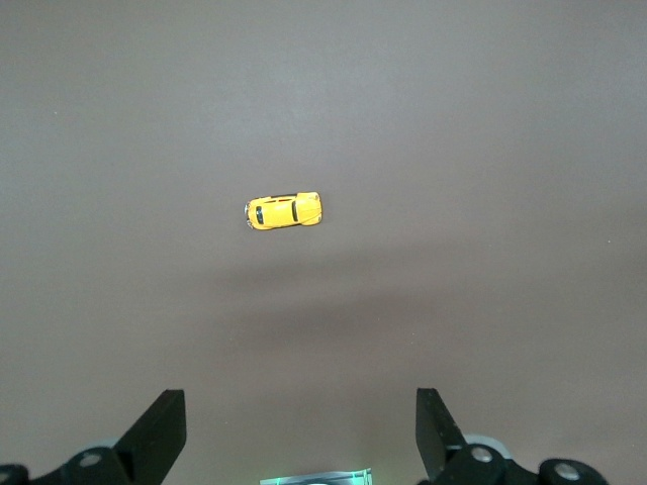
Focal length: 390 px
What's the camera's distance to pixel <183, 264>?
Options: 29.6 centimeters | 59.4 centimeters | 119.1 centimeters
59.4 centimeters
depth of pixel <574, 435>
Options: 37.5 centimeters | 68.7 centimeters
68.7 centimeters
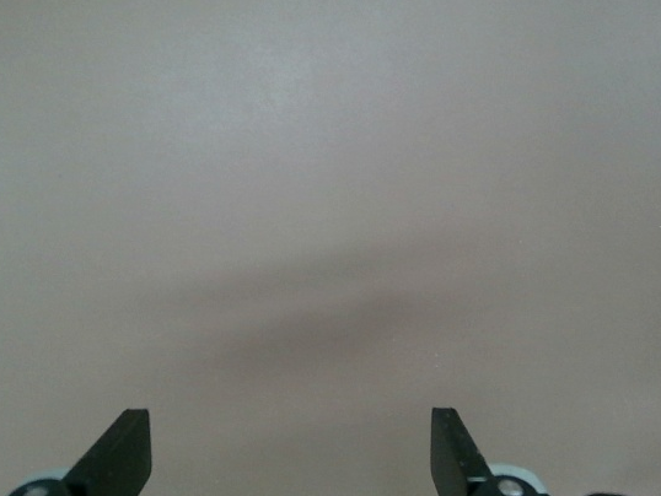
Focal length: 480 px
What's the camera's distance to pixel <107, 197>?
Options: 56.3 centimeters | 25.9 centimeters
56.3 centimeters
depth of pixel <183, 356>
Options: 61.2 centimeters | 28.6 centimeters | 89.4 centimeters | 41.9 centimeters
61.2 centimeters
